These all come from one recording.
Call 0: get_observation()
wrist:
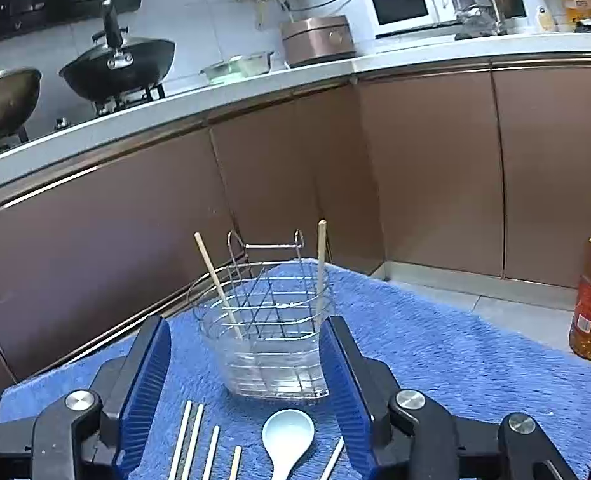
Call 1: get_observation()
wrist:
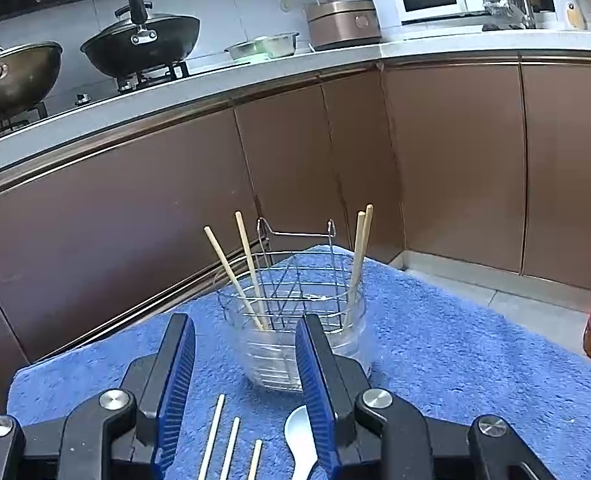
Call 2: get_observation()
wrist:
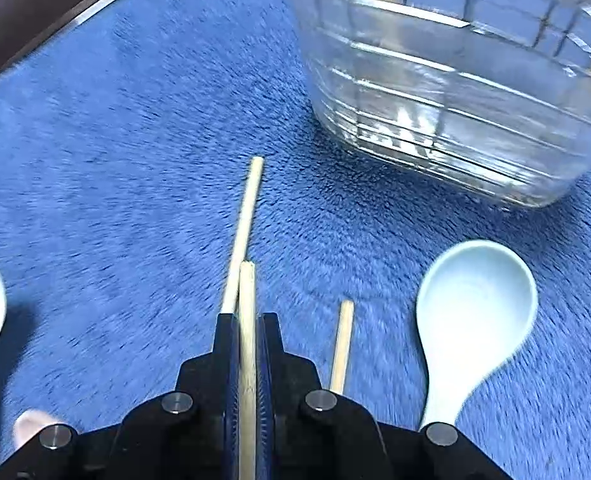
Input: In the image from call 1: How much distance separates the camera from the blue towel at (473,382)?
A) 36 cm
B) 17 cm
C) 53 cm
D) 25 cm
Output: A) 36 cm
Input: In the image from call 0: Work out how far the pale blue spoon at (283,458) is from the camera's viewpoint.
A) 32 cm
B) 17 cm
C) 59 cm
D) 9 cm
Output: A) 32 cm
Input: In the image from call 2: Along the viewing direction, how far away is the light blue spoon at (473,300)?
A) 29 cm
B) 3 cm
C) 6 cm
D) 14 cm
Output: D) 14 cm
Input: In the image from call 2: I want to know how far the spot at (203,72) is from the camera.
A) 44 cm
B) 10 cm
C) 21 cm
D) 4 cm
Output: C) 21 cm
